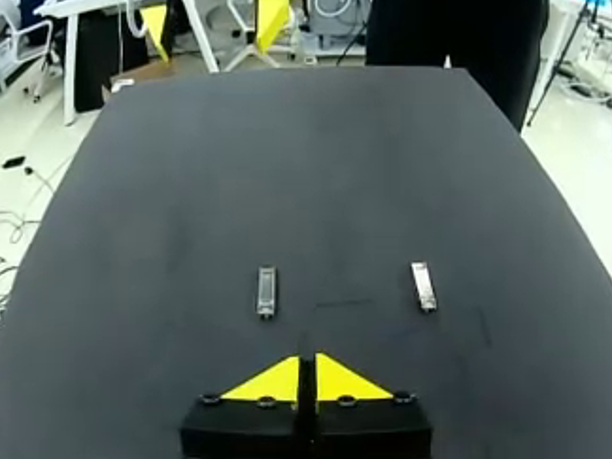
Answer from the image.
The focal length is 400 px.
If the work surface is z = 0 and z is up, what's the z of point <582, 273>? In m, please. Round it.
0.00
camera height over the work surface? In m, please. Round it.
0.30
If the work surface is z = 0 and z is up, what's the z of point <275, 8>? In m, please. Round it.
0.23
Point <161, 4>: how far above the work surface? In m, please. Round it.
0.24
